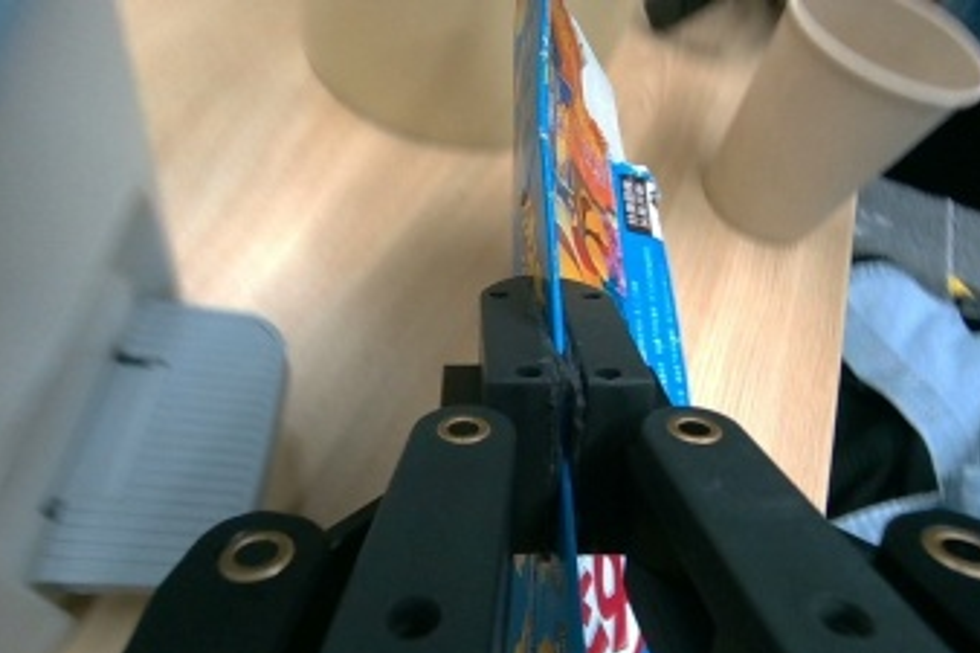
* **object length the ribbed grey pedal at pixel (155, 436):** 6 centimeters
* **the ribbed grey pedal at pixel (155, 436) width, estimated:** 4 centimeters
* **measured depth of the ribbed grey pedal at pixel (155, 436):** 14 centimeters
